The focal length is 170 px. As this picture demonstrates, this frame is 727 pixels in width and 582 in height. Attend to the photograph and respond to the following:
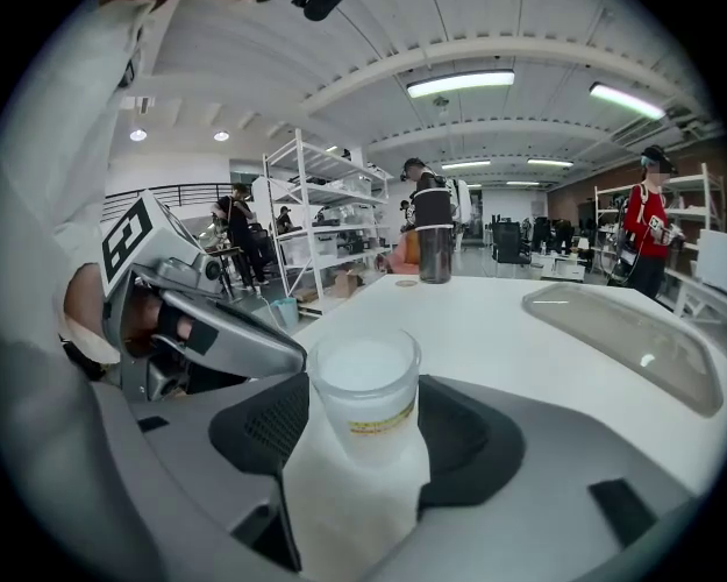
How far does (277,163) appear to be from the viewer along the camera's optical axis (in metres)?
1.630

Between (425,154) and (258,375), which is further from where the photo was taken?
(425,154)

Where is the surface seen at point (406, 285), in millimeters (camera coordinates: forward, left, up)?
(433, -108, 13)

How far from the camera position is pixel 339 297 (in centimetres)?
219.3

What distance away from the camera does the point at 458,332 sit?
0.223 m

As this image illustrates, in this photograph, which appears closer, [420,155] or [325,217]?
[325,217]

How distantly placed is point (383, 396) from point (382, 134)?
4267 mm

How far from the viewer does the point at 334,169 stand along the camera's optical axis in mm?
2154

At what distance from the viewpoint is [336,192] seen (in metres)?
1.880

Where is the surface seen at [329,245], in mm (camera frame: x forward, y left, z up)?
(1951, 386, 526)

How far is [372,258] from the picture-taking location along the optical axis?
12.236 ft

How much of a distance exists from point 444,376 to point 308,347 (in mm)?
175

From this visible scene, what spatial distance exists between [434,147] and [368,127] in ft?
5.905

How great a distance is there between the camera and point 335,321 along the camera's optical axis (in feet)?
0.976

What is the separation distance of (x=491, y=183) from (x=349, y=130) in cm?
477.4

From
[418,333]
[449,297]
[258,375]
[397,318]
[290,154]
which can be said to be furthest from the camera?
[290,154]

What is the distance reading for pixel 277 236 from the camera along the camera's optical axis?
1853 millimetres

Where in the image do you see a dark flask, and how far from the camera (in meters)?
[434,250], 0.397 meters
